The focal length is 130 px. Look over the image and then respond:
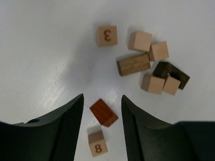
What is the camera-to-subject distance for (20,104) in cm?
23.0

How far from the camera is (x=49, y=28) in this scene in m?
0.218

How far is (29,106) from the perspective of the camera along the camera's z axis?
9.20 inches

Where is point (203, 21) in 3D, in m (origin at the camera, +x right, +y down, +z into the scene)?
(0.199, -0.124, 0.269)

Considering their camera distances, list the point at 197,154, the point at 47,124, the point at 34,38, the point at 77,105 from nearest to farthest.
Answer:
the point at 197,154
the point at 47,124
the point at 77,105
the point at 34,38

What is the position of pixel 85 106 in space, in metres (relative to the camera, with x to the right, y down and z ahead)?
(-0.042, 0.049, 0.253)

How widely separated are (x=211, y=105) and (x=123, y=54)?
9.86 inches

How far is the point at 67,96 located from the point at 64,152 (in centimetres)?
16.5

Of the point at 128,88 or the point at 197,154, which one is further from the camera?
the point at 128,88

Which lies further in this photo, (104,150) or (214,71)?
(214,71)

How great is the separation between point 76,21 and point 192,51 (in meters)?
0.241

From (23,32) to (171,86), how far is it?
0.274 meters

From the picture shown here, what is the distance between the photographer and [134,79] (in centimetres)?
26.2

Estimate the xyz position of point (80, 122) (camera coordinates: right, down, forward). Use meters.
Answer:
(-0.027, 0.041, 0.131)

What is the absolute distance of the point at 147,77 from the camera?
0.248 meters

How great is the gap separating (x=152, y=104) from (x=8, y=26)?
0.297 metres

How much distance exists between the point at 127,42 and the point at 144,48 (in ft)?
0.124

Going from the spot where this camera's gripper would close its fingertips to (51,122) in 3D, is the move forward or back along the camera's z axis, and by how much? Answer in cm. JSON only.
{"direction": "back", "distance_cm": 7.7}

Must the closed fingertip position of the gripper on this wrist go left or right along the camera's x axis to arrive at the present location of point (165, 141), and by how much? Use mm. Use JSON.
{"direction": "right", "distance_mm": 25}

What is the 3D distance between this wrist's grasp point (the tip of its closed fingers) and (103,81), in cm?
10.3

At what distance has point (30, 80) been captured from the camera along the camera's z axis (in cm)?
22.7

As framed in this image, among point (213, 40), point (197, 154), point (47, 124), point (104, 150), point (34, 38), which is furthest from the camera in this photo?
point (213, 40)

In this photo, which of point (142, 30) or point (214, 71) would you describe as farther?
point (214, 71)

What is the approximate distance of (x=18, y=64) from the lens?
0.719ft

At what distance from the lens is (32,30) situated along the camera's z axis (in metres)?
0.214

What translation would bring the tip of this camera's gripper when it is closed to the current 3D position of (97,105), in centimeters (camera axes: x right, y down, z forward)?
(-1.2, 2.9, 10.2)

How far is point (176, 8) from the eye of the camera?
25.4 cm
